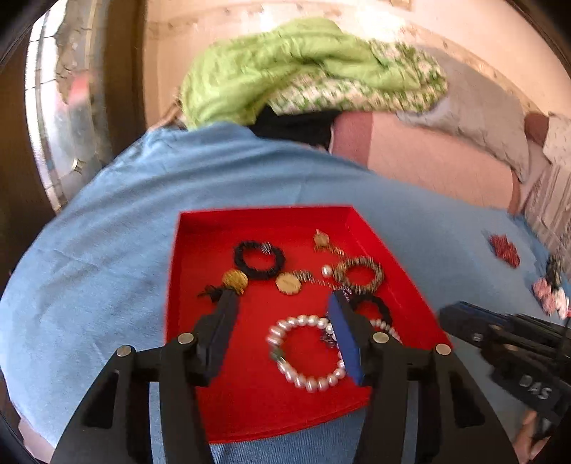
[INFO] the spot at x=300, y=326 depth: 19.0cm
[INFO] sensor-to-spot at x=324, y=217 distance: 30.5cm
[INFO] the spot at x=240, y=118 depth value: 53.3cm
[INFO] depth to the spot at x=283, y=392: 14.2cm
[INFO] additional distance the spot at x=327, y=111 beyond the spot at x=137, y=184: 22.3cm
